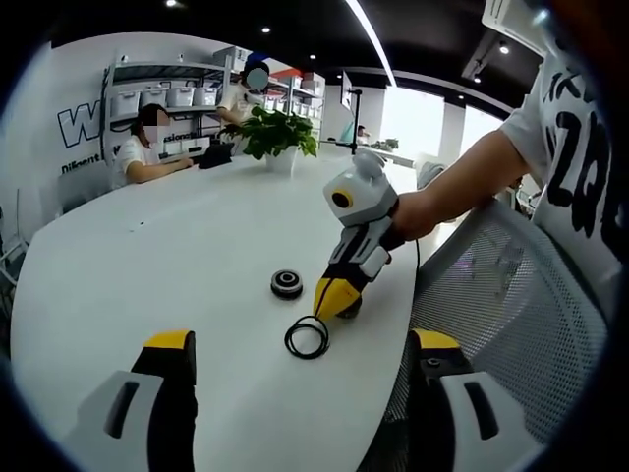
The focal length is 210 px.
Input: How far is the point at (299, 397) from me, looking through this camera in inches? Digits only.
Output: 6.0
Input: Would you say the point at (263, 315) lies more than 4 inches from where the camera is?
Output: Yes.
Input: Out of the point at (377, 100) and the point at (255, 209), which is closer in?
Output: point at (255, 209)
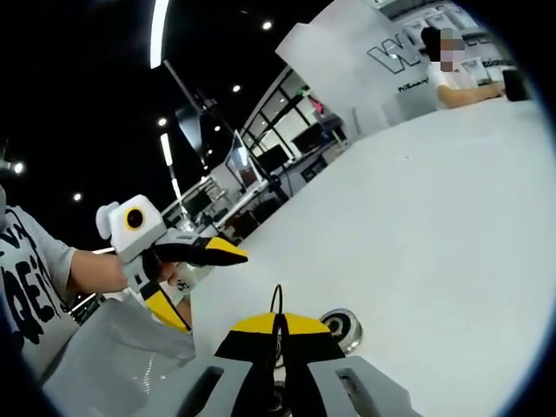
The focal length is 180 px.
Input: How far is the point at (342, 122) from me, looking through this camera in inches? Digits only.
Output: 68.9
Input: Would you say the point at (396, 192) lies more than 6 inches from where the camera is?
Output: Yes.
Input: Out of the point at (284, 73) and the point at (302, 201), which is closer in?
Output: point at (302, 201)
